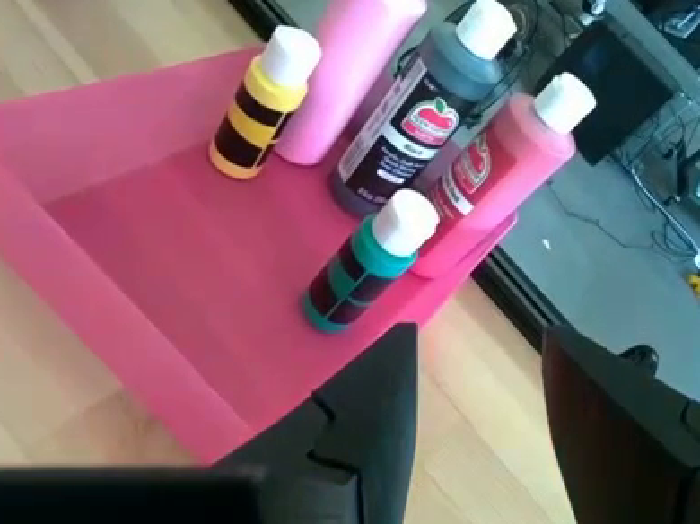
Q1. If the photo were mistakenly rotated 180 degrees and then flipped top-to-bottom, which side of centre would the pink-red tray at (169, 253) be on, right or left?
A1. right

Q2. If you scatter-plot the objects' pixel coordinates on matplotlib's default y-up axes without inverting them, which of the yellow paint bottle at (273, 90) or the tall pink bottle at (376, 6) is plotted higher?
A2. the yellow paint bottle

